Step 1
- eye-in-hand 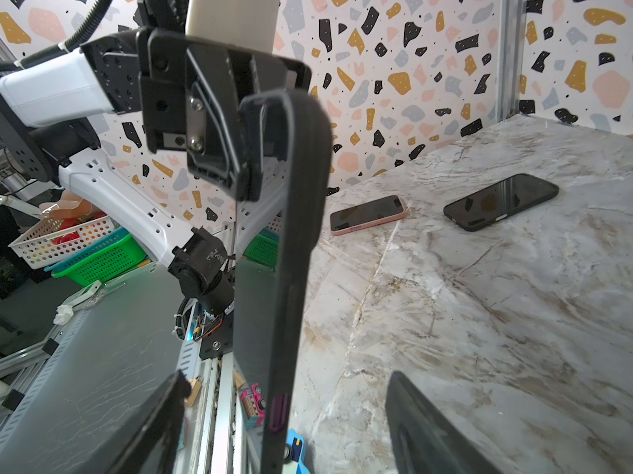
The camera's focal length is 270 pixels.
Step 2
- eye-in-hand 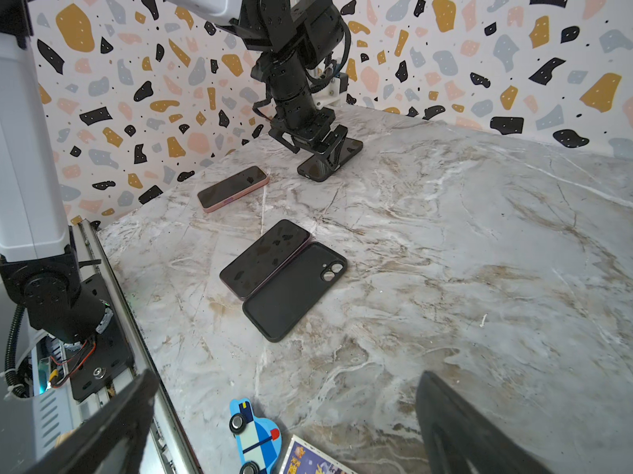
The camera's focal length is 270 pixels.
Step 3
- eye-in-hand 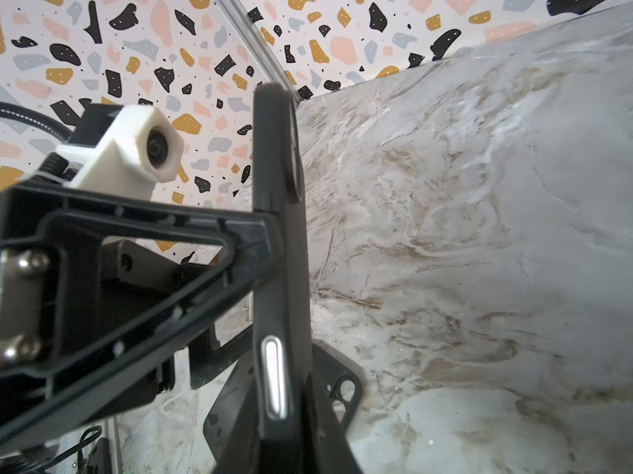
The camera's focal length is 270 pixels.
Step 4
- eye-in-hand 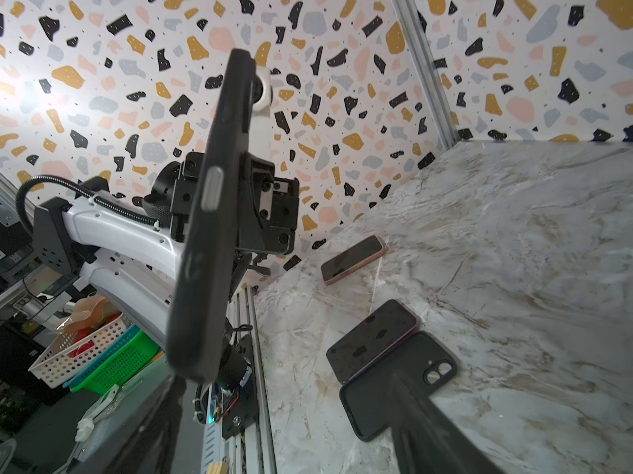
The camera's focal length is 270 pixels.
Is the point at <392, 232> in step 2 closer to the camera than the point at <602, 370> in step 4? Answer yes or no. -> No.
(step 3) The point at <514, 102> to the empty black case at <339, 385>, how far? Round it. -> 0.33 metres.
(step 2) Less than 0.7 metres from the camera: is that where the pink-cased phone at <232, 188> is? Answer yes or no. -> Yes.
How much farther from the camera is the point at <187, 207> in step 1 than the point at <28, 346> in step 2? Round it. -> 0.36 metres.
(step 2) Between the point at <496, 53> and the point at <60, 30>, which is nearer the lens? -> The point at <60, 30>.
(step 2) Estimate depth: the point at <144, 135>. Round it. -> 0.57 metres.
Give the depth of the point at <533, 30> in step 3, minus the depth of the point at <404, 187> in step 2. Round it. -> -0.13 metres.
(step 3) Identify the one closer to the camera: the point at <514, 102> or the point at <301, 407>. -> The point at <301, 407>.
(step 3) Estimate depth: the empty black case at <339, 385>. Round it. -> 0.24 metres.
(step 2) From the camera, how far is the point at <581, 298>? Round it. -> 0.33 metres.
